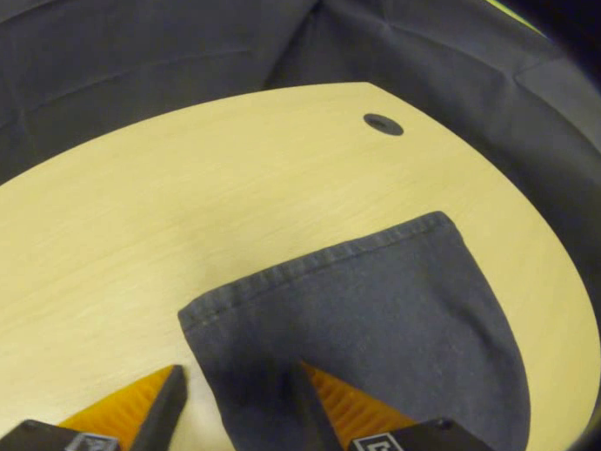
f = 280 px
the cuffs near (320, 262) depth (from camera) (cm)	17.7
closer one (the surface at (271, 225), the surface at (263, 366))	surface at (263, 366)
depth of the surface at (38, 283) (cm)	12.7
the surface at (130, 71) z distance from camera (cm)	50.6
nearer the camera, the surface at (122, 318) or the surface at (388, 273)	surface at (122, 318)
dist the surface at (271, 225) to the cuffs near (320, 262) (cm)	4.6
point-to-point distance the surface at (130, 71)–the surface at (388, 273) (cm)	75.3
